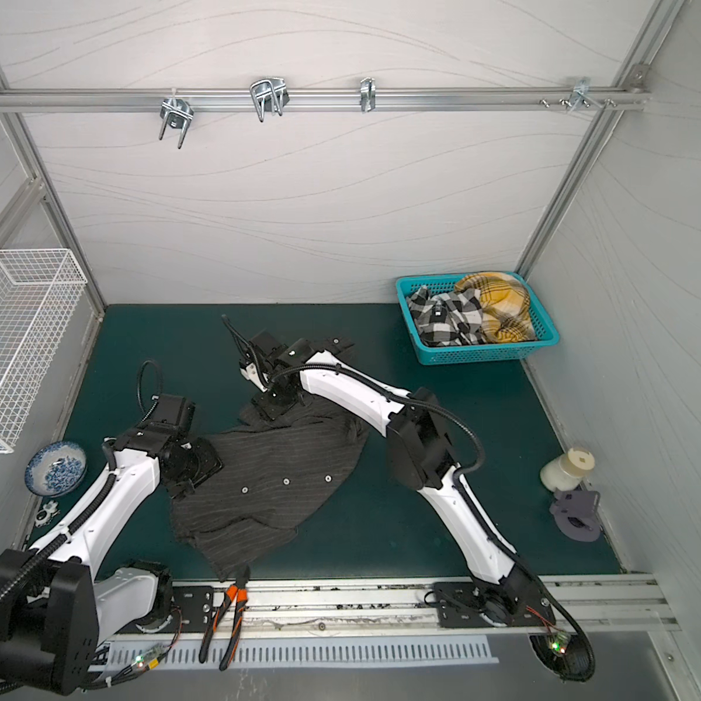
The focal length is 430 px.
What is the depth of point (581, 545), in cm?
83.5
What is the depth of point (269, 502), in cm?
85.2
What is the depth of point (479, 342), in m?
1.089
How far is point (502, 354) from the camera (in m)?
1.077
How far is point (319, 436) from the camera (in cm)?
93.9
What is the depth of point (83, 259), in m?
1.135
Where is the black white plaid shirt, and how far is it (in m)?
(451, 318), 1.086 m
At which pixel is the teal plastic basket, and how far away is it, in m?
(453, 318), 1.087 m
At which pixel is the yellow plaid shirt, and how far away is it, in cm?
(508, 316), 109.0 cm
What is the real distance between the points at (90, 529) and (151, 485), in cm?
11.8
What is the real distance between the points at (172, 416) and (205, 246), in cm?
56.6
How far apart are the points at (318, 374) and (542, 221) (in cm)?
78.6
